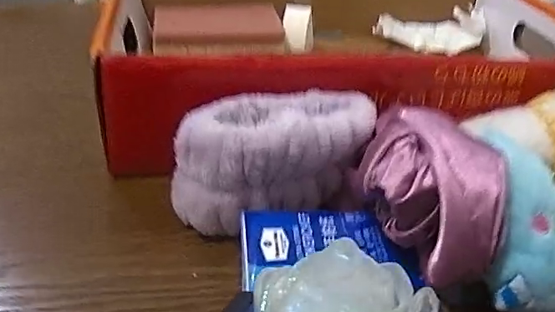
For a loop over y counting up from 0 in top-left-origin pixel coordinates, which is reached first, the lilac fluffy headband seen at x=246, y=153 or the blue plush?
The lilac fluffy headband.
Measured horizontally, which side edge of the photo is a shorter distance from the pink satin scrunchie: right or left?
Right.
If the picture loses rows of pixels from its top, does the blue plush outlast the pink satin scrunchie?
Yes.
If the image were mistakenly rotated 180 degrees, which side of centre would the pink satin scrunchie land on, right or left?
Left.
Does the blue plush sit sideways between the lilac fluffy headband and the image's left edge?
No.
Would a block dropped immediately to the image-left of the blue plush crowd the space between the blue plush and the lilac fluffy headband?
Yes.
